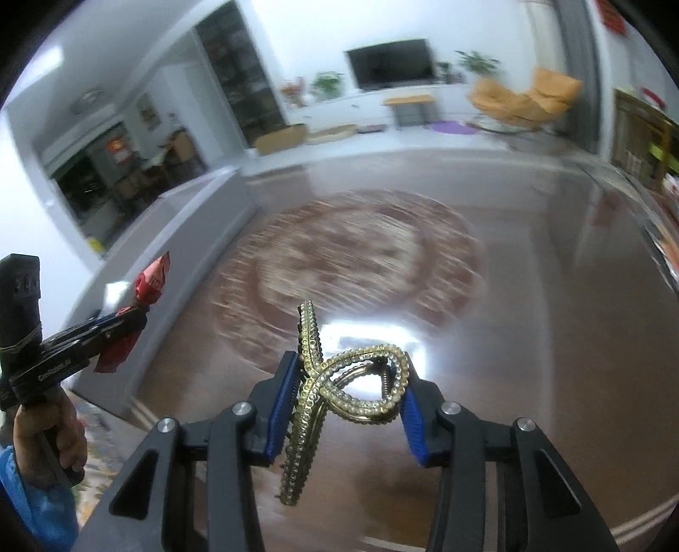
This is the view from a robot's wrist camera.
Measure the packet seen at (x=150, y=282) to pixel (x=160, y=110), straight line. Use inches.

203.7

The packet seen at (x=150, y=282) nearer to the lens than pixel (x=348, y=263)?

yes

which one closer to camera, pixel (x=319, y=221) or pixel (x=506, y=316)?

pixel (x=506, y=316)

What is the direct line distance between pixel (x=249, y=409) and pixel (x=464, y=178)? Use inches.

17.3

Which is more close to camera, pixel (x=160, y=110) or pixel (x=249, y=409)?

pixel (x=249, y=409)

